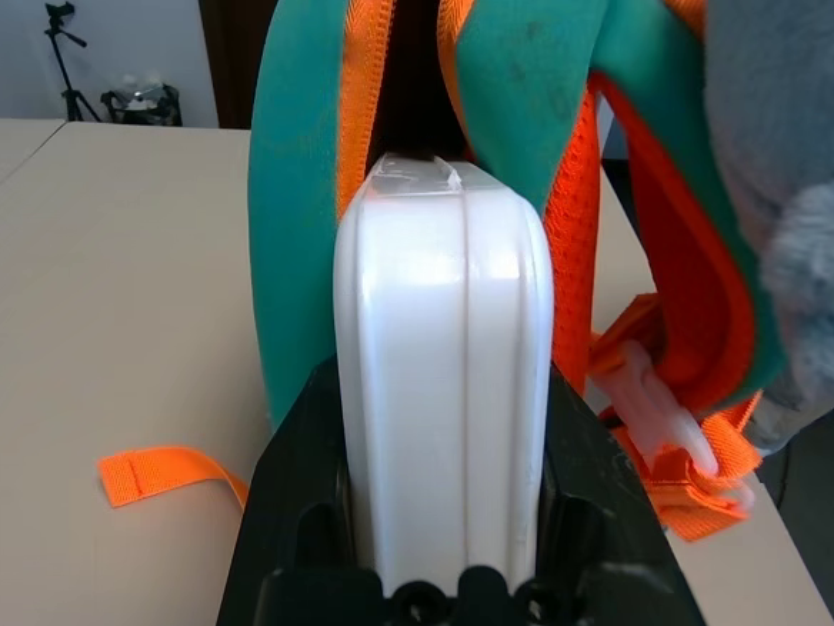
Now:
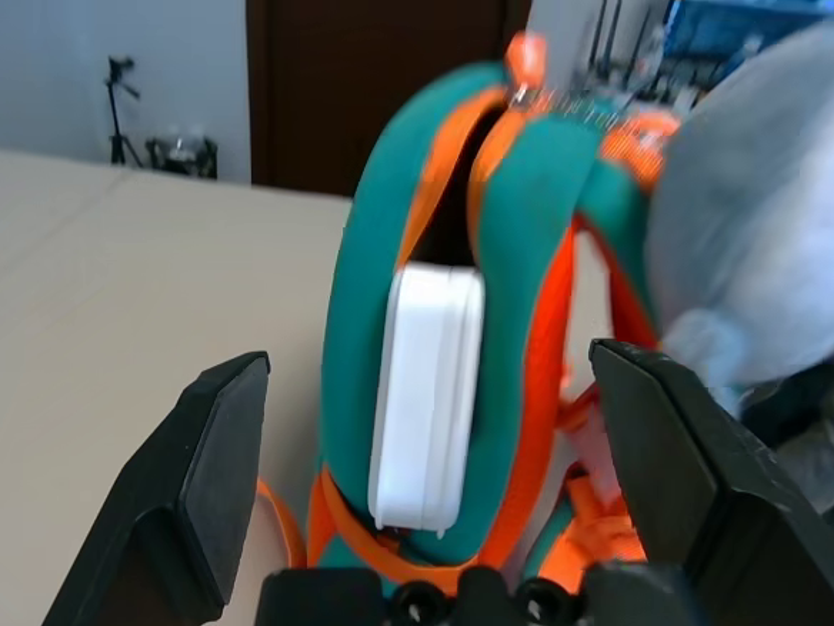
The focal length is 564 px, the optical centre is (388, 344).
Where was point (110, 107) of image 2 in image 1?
[56, 60]
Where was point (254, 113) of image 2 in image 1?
[212, 52]
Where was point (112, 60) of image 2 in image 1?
[49, 6]
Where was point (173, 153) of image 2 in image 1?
[132, 105]
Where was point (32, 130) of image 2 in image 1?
out of view
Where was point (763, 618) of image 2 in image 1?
on the gripper
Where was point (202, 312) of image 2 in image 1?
[158, 273]
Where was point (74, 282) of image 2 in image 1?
[12, 253]
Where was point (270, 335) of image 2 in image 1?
[237, 291]
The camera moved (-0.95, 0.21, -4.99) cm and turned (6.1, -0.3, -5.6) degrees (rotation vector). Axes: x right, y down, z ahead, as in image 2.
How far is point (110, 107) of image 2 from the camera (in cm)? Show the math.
Same point in image 1: (56, 60)
Lens distortion: small
Without the rotation = (56, 60) rotated by (-6.1, 0.3, 5.6) degrees = (101, 104)
Disparity in x = 101 − 110 = -9 px, too small to triangulate
Depth by eye ≈ 225.2 cm
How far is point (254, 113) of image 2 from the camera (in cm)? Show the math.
Same point in image 1: (212, 52)
Lens distortion: small
Without the rotation = (212, 52) rotated by (-6.1, 0.3, 5.6) degrees = (249, 110)
Disparity in x = 249 − 254 = -5 px, too small to triangulate
Depth by eye ≈ 220.9 cm
